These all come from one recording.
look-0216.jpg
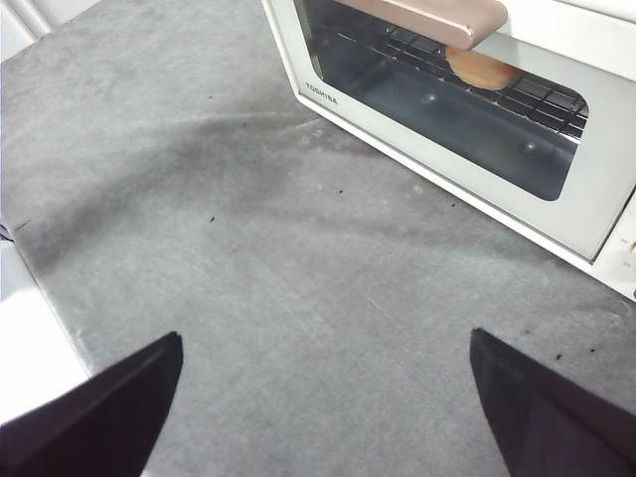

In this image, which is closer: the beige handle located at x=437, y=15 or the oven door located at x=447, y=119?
The beige handle.
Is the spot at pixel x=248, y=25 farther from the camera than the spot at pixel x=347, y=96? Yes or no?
Yes.
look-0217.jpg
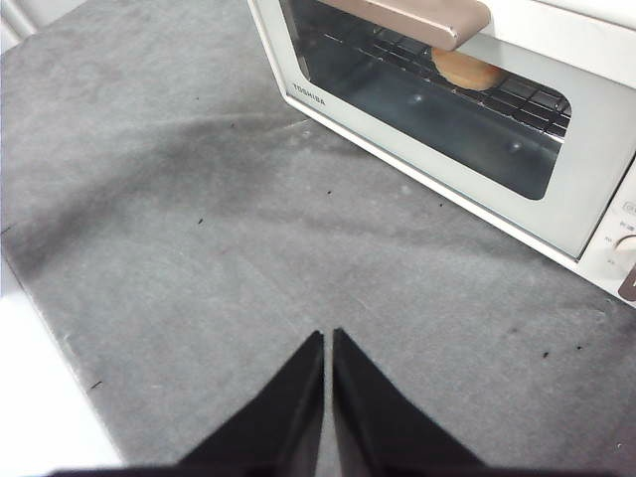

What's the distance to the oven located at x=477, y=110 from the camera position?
387 millimetres.
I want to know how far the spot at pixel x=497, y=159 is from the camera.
361 millimetres.
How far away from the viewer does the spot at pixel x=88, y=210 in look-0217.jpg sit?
451 millimetres.
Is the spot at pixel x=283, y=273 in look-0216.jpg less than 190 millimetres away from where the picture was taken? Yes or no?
No.
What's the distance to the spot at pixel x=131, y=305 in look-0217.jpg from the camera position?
383 millimetres.
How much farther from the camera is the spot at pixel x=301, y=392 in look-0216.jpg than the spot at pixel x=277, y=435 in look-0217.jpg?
245 millimetres.
